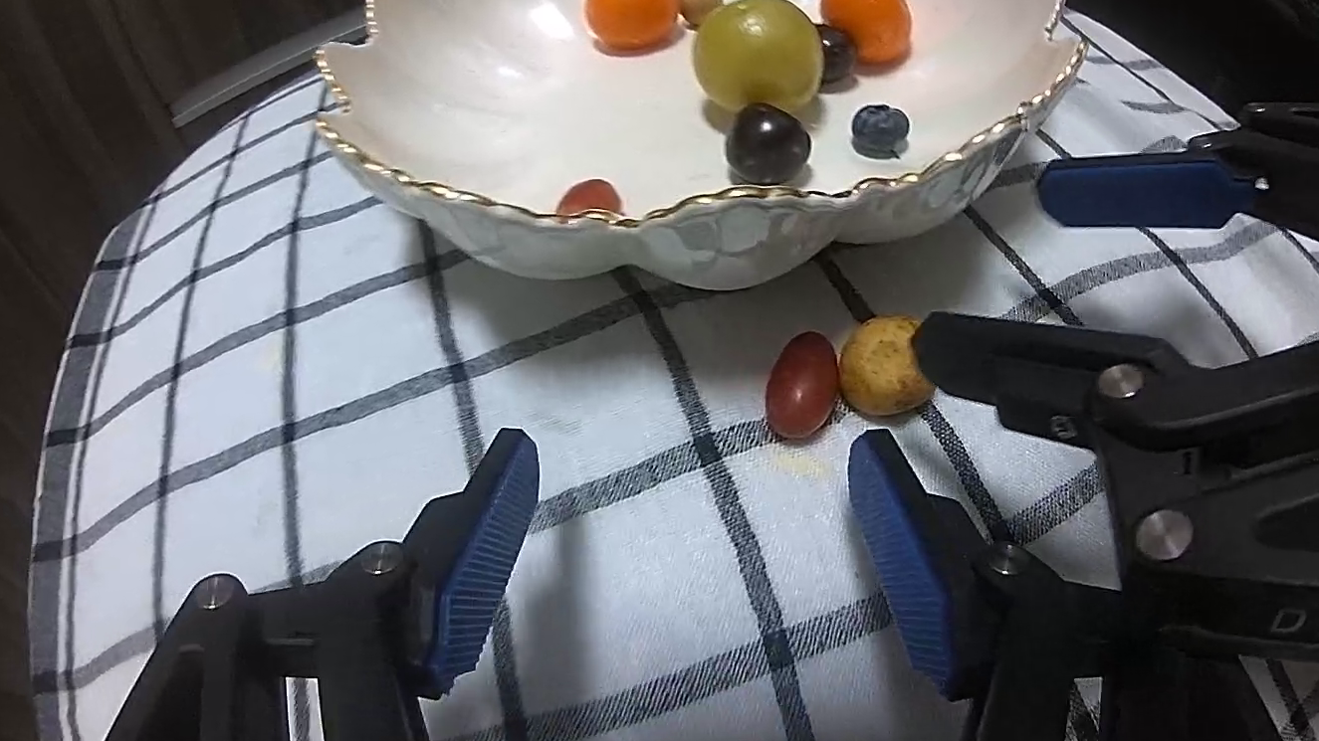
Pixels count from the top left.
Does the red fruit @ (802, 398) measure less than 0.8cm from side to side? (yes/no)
No
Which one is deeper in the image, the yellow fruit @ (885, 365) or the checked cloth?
The checked cloth
